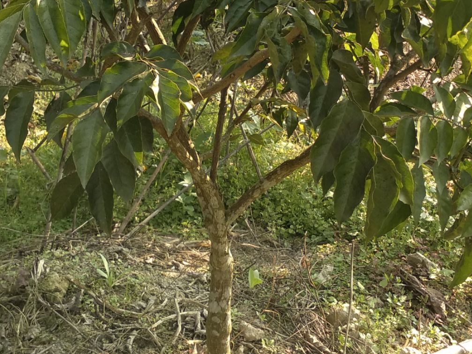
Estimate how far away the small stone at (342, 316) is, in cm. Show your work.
Edge pixels: (326, 320), (358, 310)
Physical size: about 12.5 cm
Size in the image = sqrt((358 - 326)^2 + (320 - 310)^2) = 34 px
Focal length: about 710 px
Distance from the camera = focal length * physical size / size in the image = 710 * 12.5 / 34 = 261.0 cm
